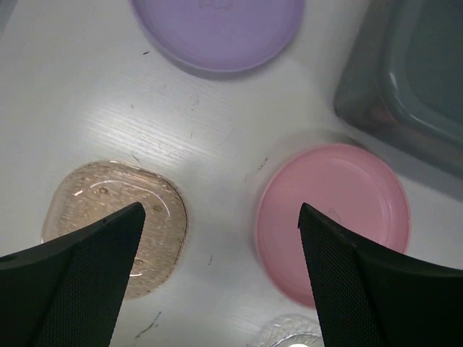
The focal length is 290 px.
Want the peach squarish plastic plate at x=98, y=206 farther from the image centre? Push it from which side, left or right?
right
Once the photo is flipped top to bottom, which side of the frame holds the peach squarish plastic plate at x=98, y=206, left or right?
left
